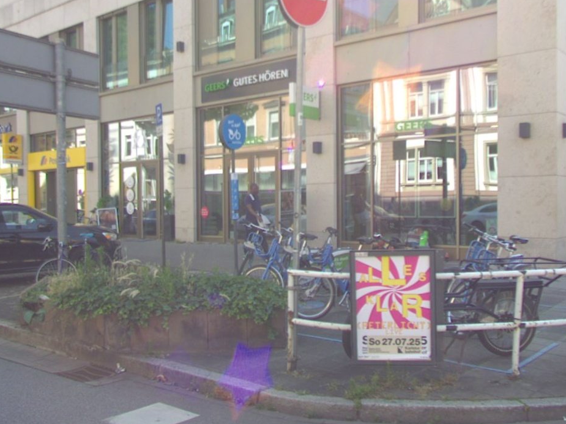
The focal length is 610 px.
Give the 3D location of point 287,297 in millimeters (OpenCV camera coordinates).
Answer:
(34, 873, 6436)

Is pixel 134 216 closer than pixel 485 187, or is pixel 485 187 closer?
pixel 134 216

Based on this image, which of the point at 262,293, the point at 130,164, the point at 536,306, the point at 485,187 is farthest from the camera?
the point at 485,187

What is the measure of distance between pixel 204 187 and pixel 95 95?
26.8ft

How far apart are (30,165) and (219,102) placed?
10.6 metres

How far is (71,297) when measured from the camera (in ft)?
21.9

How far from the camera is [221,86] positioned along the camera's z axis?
17.2 meters

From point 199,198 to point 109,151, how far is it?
4912mm

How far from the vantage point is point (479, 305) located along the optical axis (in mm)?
5689

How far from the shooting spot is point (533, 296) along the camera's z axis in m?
5.86

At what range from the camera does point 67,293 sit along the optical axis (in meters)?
6.67

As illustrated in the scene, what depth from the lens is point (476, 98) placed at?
1469 inches

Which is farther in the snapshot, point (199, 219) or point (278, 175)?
point (199, 219)

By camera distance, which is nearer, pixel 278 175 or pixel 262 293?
pixel 262 293

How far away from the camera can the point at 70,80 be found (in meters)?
10.0

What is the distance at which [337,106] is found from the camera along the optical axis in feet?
49.6

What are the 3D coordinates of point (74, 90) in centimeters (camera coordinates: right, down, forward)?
(-351, -200, 1008)

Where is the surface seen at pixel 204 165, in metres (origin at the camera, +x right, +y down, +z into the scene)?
(-2.43, -1.37, 18.46)

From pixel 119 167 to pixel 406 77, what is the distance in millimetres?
10788

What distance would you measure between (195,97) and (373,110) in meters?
6.01

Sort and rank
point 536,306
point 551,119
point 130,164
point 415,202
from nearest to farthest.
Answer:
point 536,306 < point 551,119 < point 130,164 < point 415,202

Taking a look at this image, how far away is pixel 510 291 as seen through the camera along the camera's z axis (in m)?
5.79

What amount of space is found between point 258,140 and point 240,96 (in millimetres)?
31196
